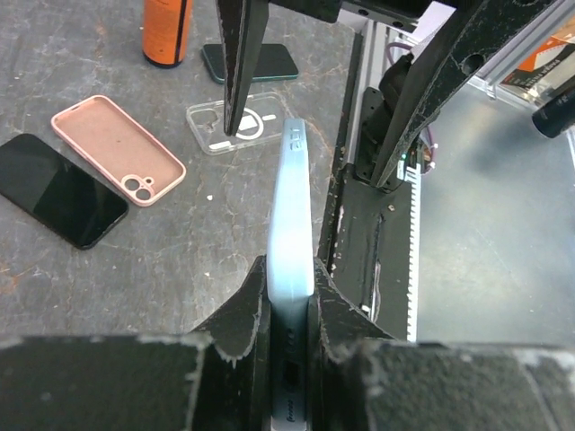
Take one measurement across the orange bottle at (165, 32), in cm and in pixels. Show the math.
Actual size ~ 5.5 cm
Endpoints: (143, 30), (187, 34)
Apparent size = sqrt((187 - 143)**2 + (34 - 30)**2) = 44 px
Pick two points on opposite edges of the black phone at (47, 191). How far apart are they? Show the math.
Actual size ~ 7.1 cm
Endpoints: (31, 214), (69, 161)
Apparent size = sqrt((69 - 31)**2 + (214 - 161)**2) = 65 px
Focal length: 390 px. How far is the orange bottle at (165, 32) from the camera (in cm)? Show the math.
Depth = focal length * actual size / apparent size = 390 * 5.5 / 44 = 48.8 cm
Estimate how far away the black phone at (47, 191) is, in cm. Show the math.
Depth = focal length * actual size / apparent size = 390 * 7.1 / 65 = 42.6 cm
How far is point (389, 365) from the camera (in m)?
0.033
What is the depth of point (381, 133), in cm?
59.0
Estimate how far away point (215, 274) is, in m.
0.440
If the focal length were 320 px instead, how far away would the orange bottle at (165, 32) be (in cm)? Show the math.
Depth = focal length * actual size / apparent size = 320 * 5.5 / 44 = 40.0 cm
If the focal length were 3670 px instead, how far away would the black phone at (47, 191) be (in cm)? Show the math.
Depth = focal length * actual size / apparent size = 3670 * 7.1 / 65 = 400.9 cm
